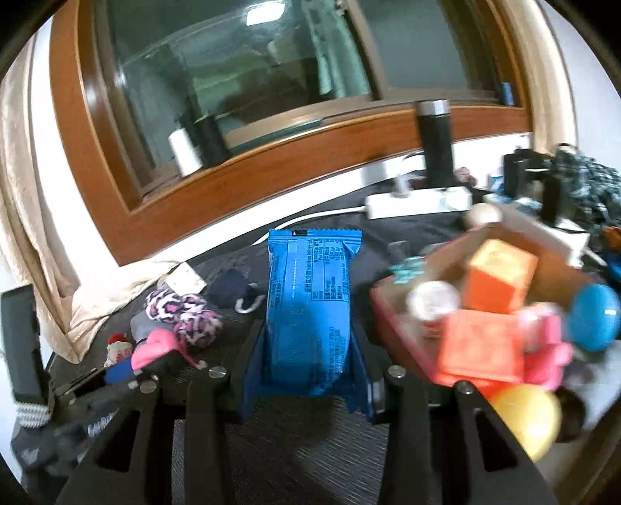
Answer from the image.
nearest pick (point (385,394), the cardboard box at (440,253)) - Point (385,394).
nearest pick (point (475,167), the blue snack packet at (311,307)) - The blue snack packet at (311,307).
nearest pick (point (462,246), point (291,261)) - Point (291,261).
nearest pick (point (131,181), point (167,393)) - Point (167,393).
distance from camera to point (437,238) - 0.30 metres.
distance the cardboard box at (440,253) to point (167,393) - 0.23 metres.
